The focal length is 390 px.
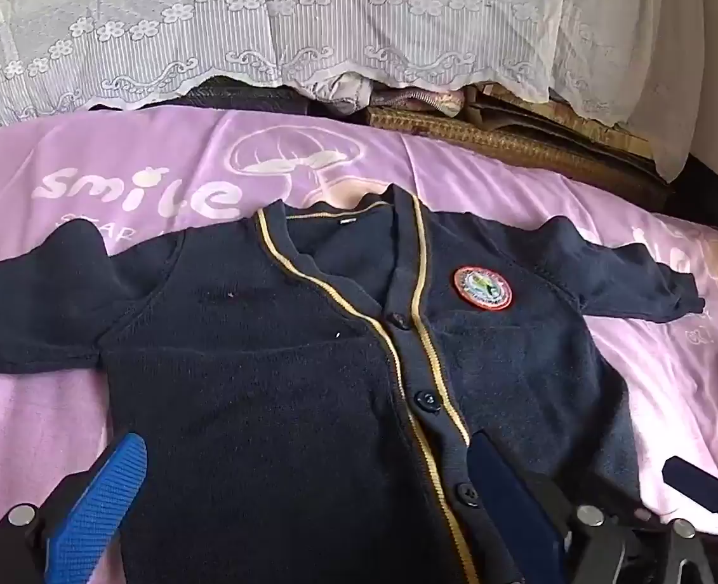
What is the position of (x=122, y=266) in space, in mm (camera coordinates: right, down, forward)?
(-184, -23, 266)

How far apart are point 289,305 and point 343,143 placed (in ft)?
0.87

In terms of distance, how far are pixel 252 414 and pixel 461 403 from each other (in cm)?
11.9

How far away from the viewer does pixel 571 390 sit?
9.31 inches

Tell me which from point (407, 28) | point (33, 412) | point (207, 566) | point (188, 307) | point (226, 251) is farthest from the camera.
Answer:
point (407, 28)

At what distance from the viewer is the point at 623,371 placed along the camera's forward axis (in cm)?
26.8

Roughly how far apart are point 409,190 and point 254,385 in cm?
28.1

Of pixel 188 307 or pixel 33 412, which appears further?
pixel 188 307

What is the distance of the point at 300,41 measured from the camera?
53.1 centimetres

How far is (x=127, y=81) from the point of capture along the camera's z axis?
1.714 feet

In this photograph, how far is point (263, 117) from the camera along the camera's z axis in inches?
19.88

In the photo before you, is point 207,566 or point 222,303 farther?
point 222,303

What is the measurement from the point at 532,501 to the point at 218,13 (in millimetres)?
696

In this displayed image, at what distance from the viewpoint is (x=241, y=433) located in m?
0.18

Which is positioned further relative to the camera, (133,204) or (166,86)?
(166,86)

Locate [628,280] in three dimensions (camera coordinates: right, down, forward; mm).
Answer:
(289, -19, 345)

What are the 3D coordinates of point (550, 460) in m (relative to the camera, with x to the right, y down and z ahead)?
(0.116, 0.094, 0.195)

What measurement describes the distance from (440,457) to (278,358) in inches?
4.04

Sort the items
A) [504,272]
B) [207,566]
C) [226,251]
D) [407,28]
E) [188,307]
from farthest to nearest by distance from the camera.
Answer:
[407,28]
[504,272]
[226,251]
[188,307]
[207,566]

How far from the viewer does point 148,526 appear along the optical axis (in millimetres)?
134

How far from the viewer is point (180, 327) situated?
0.23 metres

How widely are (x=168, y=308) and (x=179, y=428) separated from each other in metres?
0.10

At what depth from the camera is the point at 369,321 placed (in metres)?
0.25
